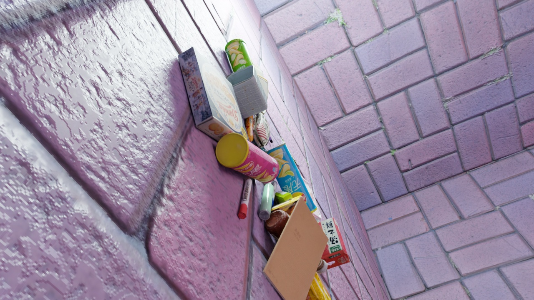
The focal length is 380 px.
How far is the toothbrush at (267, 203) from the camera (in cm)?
95.8
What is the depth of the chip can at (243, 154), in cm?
85.4
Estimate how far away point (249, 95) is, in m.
1.03
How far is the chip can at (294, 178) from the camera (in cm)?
108.7
